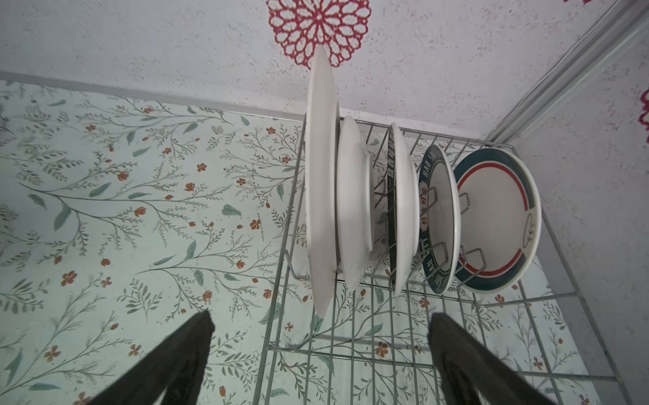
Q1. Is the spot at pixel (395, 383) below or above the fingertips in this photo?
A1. Below

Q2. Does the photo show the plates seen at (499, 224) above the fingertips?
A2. Yes

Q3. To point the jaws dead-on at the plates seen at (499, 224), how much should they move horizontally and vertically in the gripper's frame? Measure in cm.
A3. 22.2 centimeters to the right, then 6.8 centimeters down

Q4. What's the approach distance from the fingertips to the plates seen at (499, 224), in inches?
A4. Around 7.2 inches

